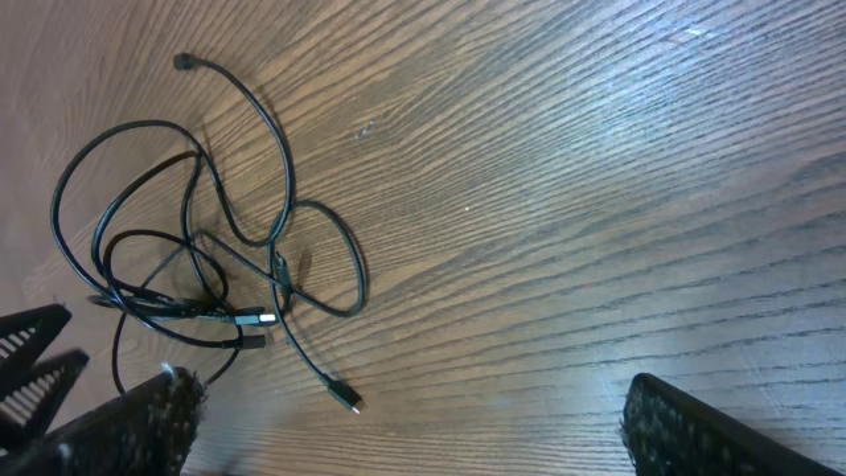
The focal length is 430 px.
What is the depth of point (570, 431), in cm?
23.5
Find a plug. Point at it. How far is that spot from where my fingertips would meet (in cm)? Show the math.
Where the fingertips would meet: at (418, 393), depth ≈ 9.5 cm
Plug: at (341, 390), depth ≈ 33.6 cm
Ahead = object depth − fingertip depth = 33.6 − 9.5 = 24.1 cm
Right of the fingertips ≈ -6.0 cm
Down from the fingertips ≈ 8.6 cm
Distance = √(ahead² + right² + down²) = √(24.1² + (-6.0)² + 8.6²) = 26.3 cm
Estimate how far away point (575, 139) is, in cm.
19.7
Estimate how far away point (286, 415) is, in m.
0.394
